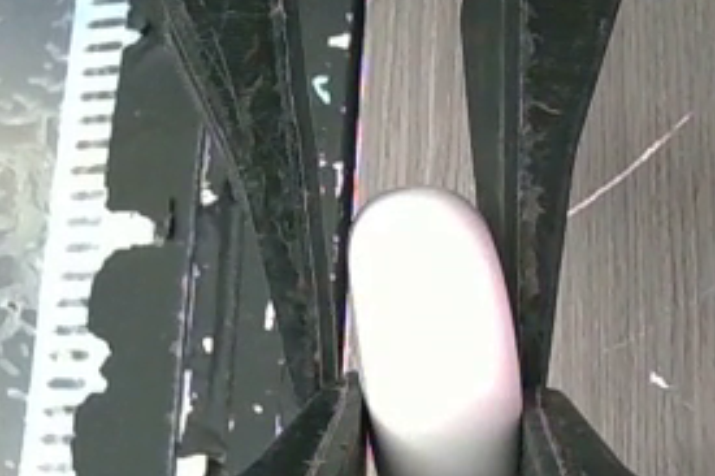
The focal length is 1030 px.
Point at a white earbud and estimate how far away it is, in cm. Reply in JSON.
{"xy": [425, 271], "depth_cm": 13.2}
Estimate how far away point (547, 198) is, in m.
0.139
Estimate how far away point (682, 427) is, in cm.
34.5
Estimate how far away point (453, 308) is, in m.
0.130
